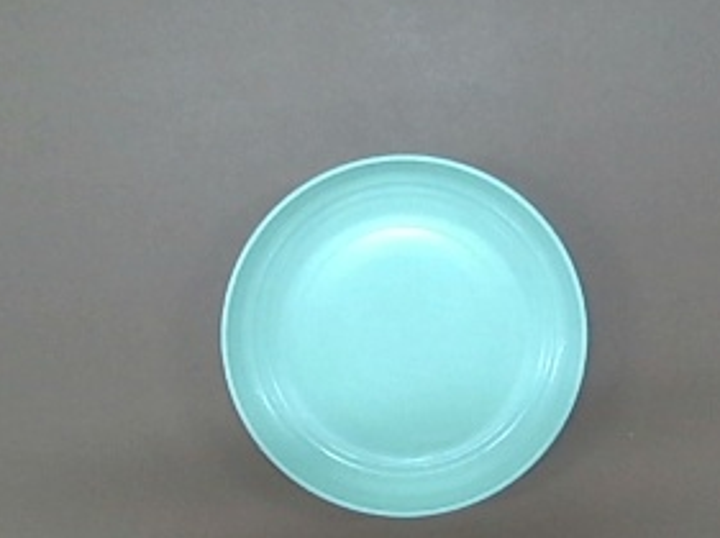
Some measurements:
**Would the green plate at pixel x=403, y=303 make it through a 3.6 inches-wide passage? Format: JSON**
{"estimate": false}

**Estimate how far from the lens the green plate at pixel x=403, y=303 is. Measure in inches. Format: JSON**
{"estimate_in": 21.8}

